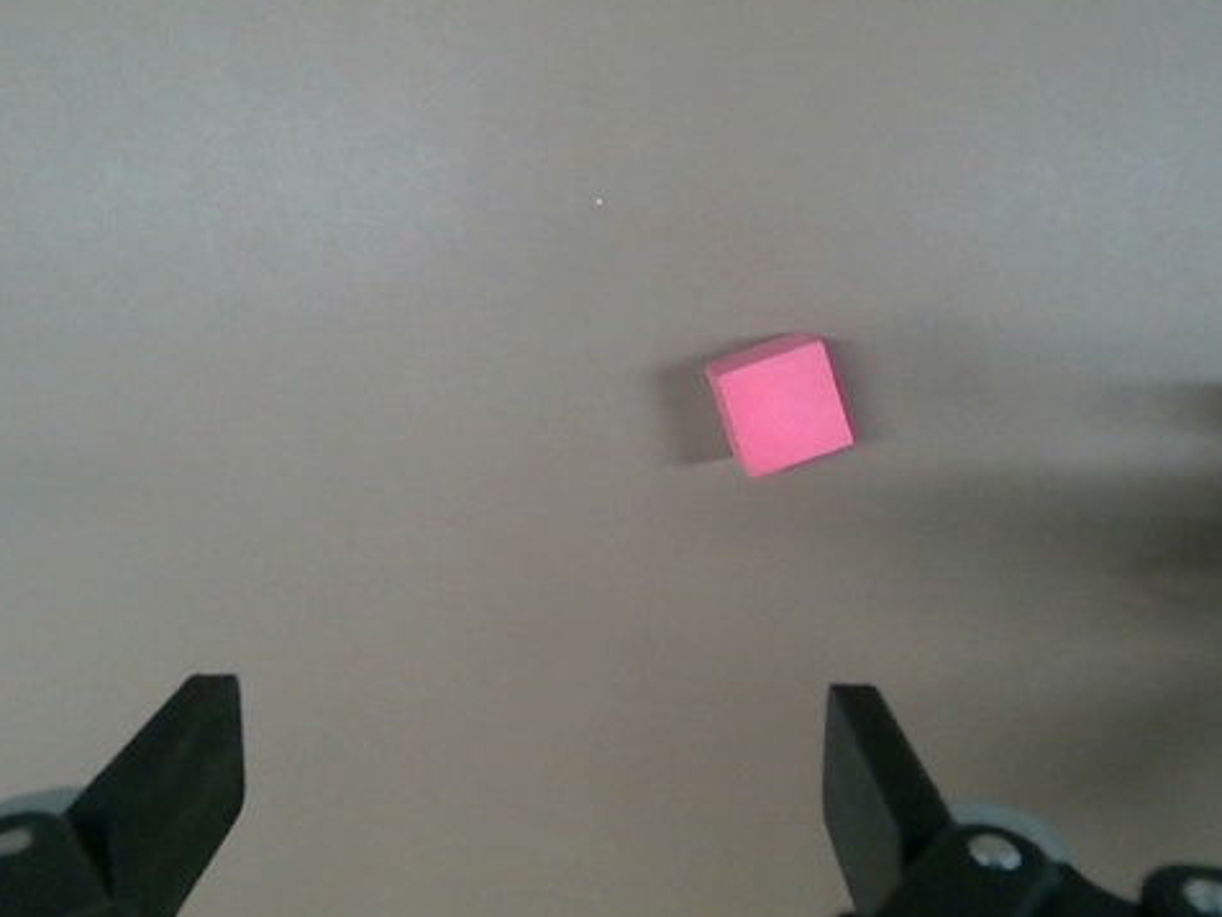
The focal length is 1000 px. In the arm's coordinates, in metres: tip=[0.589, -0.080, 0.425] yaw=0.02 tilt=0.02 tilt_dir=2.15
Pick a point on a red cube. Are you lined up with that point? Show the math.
Red cube: pixel (780, 405)
Going straight down, the gripper lands at: (590, 420)
Error right in the image ≈ 0.102 m
Error up in the image ≈ 0.013 m
Image right, in the arm's axes = (cos(yaw), sin(yaw)) = (cos(0.02), sin(0.02)) = (1.000, 0.020)
Image up, in the arm's axes = (-sin(yaw), cos(yaw)) = (-0.020, 1.000)
Move = error right · image right + error up · image up = 0.102 · (1.000, 0.020) + 0.013 · (-0.020, 1.000) = (0.102, 0.015) m
Goal = tip + move = (0.589, -0.080) + (0.102, 0.015) = (0.691, -0.065) m
Length of the move = √(0.102² + 0.015²) = 0.103 m
Lined up (within 0.02 m)? 0.103 ≥ 0.02, so no
